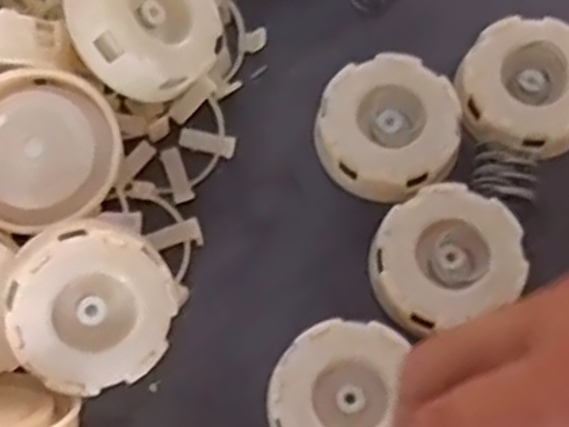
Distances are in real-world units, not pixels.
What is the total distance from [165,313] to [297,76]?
137mm

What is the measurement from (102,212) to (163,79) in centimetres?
6.3

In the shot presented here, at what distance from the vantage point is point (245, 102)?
40.1 centimetres

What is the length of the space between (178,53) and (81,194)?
71 millimetres

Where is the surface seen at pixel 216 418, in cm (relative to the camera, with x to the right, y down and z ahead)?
(-2.9, 8.6, 35.7)

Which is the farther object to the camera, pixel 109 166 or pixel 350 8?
pixel 350 8

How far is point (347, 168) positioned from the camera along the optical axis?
0.382 m

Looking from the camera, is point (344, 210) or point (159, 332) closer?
point (159, 332)

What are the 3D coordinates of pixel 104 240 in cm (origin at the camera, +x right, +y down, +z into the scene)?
(-6.9, 1.0, 33.0)

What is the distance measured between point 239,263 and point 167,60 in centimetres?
9.4

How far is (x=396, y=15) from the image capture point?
41.6 centimetres

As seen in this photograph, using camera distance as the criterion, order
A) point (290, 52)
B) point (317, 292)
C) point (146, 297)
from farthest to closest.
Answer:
point (290, 52)
point (317, 292)
point (146, 297)

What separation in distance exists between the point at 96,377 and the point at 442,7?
242mm

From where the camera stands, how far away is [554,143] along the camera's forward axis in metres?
0.381

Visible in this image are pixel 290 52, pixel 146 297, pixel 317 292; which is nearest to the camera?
pixel 146 297

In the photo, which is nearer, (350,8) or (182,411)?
(182,411)

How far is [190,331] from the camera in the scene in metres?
0.371

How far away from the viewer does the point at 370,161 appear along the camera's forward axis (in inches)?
14.79

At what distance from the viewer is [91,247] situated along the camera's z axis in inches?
12.93

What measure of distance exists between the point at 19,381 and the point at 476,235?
0.652 ft

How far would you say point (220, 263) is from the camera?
14.89 inches

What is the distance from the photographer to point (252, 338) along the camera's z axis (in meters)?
0.368

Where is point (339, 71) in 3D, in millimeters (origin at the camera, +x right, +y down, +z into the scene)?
(26, -66, 393)
